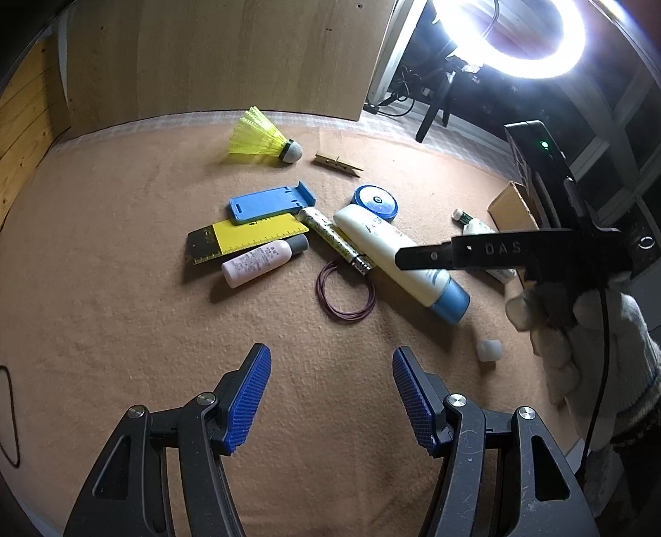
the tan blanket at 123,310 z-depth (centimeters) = 15.5
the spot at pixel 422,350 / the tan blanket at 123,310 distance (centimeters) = 25.4
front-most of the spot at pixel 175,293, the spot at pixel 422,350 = spot at pixel 175,293
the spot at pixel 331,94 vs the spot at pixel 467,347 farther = spot at pixel 331,94
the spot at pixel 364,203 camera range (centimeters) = 24.6
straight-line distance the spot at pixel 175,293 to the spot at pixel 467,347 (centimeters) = 26.3
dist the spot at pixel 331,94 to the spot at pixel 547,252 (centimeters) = 37.8
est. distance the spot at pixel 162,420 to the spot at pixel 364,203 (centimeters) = 24.0
